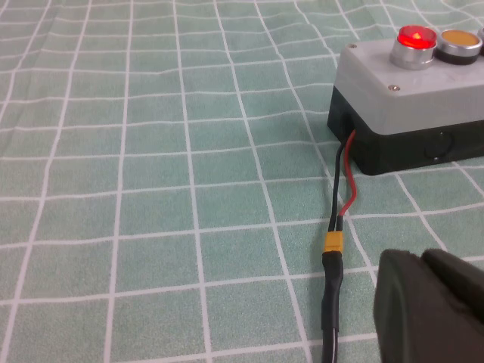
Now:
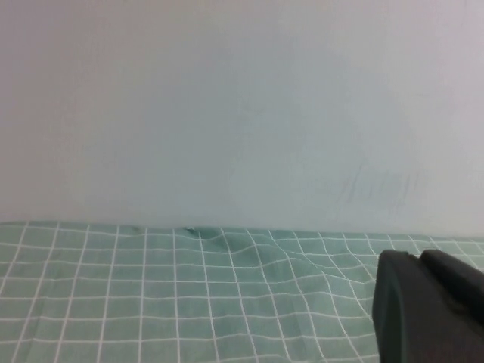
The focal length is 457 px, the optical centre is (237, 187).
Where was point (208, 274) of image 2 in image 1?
out of view
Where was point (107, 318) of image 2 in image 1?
[134, 17]
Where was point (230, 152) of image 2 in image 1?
out of view
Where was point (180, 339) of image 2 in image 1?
[223, 30]
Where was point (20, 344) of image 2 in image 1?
[33, 37]
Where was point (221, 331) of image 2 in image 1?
[272, 23]
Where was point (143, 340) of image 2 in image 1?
[179, 32]
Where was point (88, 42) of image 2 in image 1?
out of view
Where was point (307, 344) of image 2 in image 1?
[381, 28]
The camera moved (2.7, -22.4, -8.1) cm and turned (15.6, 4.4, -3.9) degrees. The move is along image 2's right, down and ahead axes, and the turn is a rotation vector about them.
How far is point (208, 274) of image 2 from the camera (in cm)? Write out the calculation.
Same point in image 1: out of view, so can't triangulate
Estimated depth: about 70.4 cm
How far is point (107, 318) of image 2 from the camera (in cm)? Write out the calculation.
Same point in image 1: (134, 17)
Lens distortion: small
Without the rotation = (134, 17) rotated by (-15.6, -4.4, 3.9) degrees = (111, 139)
Shift in y = 139 - 318 = -179 px
Pixels from centre = 139 - 187 = -48 px
Depth = (focal length * move down - pixels from centre * move ahead) / shift = (457 * (-22.4) - (-48) * (-8.1)) / (-179) = (-10236.8 - 388.8) / (-179) = -10625.6 / (-179) = 59.4 cm
